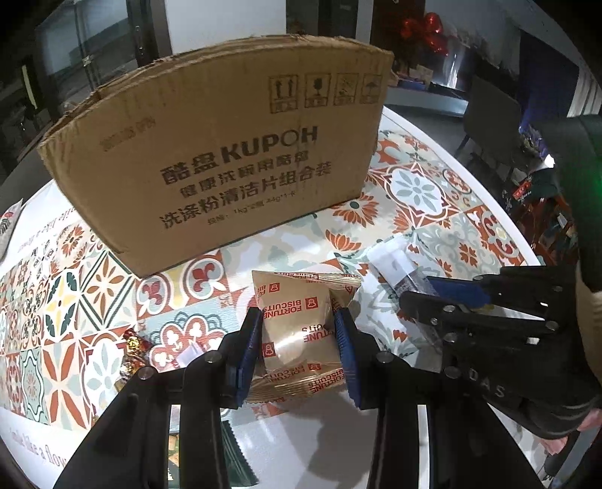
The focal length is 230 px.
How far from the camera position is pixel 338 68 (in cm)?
10.4

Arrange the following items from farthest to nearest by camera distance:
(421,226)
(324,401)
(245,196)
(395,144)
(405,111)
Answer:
(405,111) → (395,144) → (421,226) → (245,196) → (324,401)

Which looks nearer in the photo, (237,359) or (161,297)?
(237,359)

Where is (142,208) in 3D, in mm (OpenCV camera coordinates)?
(-102, -31, 124)

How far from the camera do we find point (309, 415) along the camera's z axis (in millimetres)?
130

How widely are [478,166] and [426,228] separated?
197.5 centimetres

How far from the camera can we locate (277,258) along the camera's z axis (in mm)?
196

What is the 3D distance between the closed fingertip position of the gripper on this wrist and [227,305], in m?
0.07

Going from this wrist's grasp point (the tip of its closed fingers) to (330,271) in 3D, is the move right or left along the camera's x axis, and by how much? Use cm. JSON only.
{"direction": "right", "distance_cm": 2.7}

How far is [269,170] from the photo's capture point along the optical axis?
153 mm

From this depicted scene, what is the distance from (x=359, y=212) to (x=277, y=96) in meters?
0.15

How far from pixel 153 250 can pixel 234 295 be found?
7.6cm

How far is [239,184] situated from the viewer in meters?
0.15

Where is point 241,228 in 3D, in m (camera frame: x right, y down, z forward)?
(-0.048, -0.023, 0.191)

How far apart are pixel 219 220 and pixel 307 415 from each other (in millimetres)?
156

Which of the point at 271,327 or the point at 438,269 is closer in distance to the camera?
the point at 271,327

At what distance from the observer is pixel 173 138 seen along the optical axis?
10.0cm

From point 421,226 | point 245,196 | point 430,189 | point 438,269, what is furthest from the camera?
point 430,189

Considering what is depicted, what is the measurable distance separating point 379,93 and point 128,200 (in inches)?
7.31

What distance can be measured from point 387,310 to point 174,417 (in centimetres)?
18.4

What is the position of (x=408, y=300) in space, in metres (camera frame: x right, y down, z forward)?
(0.075, 0.031, 0.143)

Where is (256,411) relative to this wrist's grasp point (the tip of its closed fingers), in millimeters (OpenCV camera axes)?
(-29, 72, 0)

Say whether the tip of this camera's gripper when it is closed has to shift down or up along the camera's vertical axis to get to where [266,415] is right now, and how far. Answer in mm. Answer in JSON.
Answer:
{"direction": "down", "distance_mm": 74}

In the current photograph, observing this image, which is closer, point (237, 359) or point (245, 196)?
point (237, 359)

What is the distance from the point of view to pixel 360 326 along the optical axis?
0.17 m

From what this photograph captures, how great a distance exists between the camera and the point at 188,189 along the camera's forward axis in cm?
13.3

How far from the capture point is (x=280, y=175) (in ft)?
0.53
